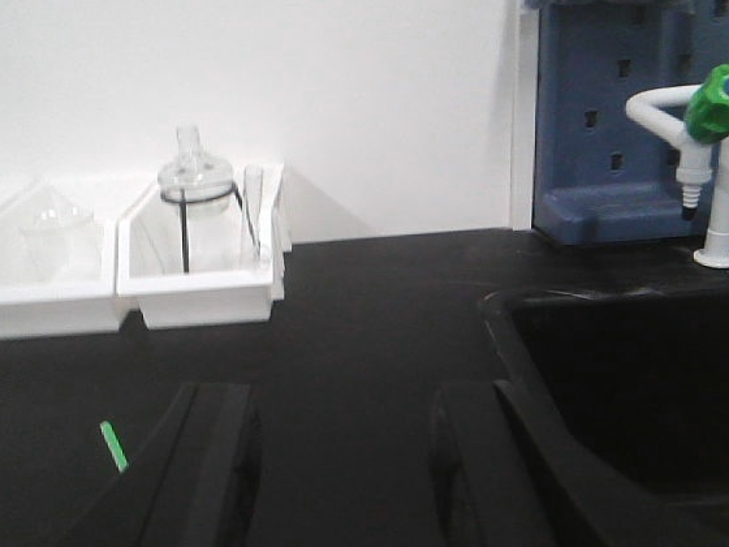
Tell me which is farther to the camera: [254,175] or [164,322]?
[254,175]

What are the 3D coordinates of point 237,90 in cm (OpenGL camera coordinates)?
(-15.4, 22.2, -77.1)

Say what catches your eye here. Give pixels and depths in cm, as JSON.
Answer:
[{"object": "green spoon", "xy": [115, 447], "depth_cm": 37.0}]

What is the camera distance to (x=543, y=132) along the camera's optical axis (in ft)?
2.55

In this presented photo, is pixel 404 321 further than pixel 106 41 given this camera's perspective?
No

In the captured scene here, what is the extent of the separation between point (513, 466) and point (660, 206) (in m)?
0.73

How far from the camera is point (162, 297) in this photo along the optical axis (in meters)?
0.64

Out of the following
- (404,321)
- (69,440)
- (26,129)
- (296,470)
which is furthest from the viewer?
(26,129)

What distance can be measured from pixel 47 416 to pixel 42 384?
2.10 inches

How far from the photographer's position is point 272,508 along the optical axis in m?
0.43

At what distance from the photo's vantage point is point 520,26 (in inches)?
29.18

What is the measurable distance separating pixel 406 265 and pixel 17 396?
426 mm

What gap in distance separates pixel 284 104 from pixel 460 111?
0.22 meters

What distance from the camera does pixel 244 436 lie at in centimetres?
10.2

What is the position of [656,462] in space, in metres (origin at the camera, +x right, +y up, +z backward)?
(0.322, -0.209, -0.733)

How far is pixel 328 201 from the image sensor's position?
2.733 ft

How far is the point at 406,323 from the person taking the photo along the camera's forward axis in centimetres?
64.3

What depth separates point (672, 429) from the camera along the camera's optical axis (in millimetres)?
714
